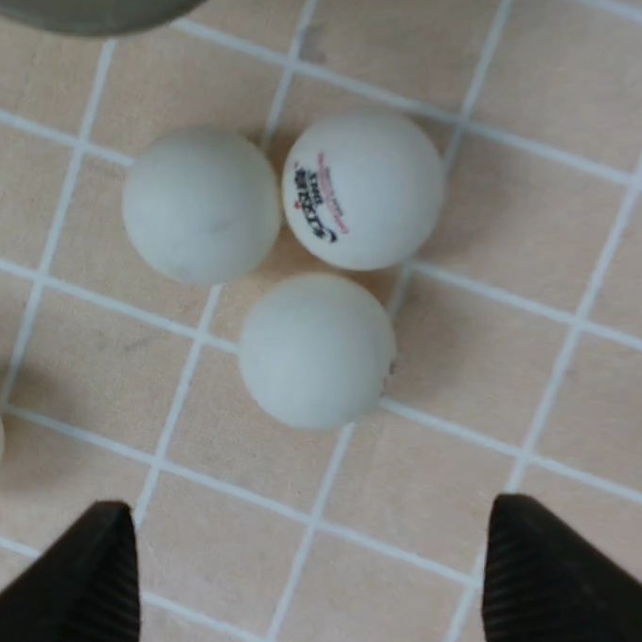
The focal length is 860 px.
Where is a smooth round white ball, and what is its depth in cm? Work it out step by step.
Pixel: (199, 198)
Edge pixels: (192, 127), (209, 284)
Apparent span = sqrt((209 - 192)^2 + (284 - 127)^2) = 158 px
True span: about 3.7 cm
Distance from the camera = focal length * true span / apparent span = 860 * 3.7 / 158 = 20.1 cm
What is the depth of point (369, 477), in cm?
24.3
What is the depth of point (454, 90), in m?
0.228
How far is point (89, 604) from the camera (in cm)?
9.4
